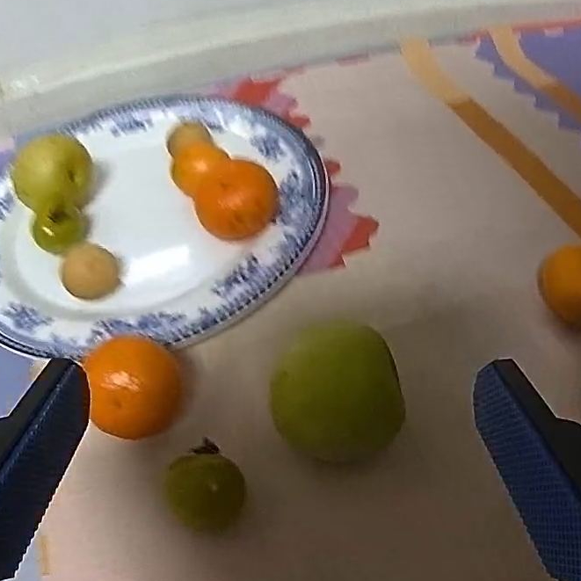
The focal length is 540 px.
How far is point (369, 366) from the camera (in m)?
0.166
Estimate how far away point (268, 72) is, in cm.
39.7
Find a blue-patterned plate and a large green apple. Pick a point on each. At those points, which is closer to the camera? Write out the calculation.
Blue-patterned plate: pixel (187, 281), depth ≈ 25.6 cm
Large green apple: pixel (338, 404), depth ≈ 16.2 cm
Compare the depths: 16.2 < 25.6
Closer to the camera: large green apple
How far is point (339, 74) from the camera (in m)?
0.395
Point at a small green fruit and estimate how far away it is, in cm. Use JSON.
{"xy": [206, 491], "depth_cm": 15.9}
